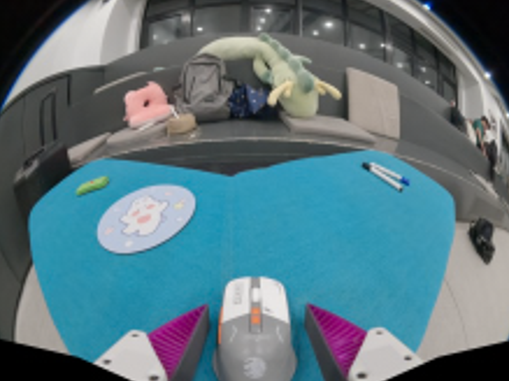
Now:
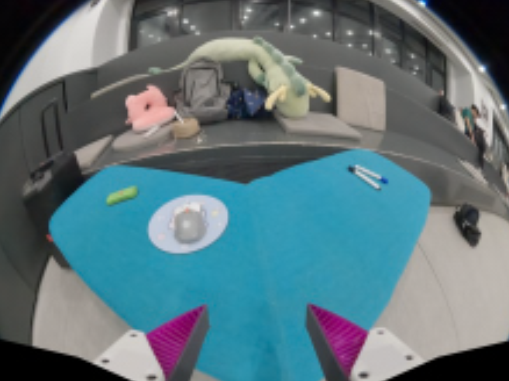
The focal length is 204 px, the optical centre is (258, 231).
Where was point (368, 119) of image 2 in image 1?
[382, 125]
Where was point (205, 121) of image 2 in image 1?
[204, 119]
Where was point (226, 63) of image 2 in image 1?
[231, 61]
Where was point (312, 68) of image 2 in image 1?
[322, 68]
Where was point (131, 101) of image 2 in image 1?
[130, 96]
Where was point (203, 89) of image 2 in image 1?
[203, 85]
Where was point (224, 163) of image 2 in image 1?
[217, 160]
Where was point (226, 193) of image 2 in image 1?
[200, 184]
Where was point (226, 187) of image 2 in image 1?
[205, 177]
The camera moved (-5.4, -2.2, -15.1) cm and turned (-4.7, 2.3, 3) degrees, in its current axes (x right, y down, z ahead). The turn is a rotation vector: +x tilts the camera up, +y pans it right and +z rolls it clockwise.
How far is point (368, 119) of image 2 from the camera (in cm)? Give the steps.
Match in image 1: (382, 125)
Lens distortion: too large to triangulate
Depth by eye ≈ 121.6 cm
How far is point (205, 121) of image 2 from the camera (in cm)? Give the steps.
Match in image 1: (204, 119)
Lens distortion: too large to triangulate
Depth by eye ≈ 104.9 cm
